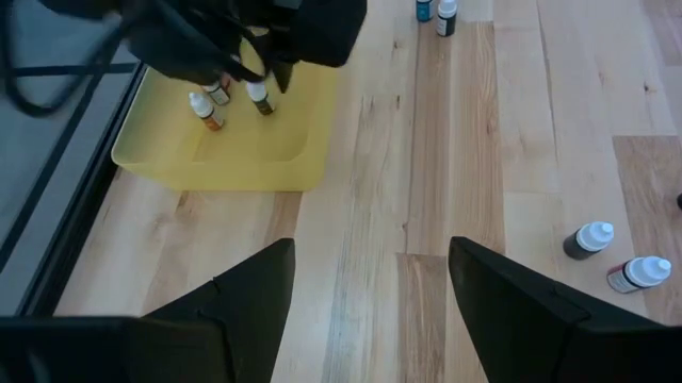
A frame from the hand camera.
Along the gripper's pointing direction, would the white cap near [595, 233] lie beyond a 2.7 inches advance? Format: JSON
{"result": true}
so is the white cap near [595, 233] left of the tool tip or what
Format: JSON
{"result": false}
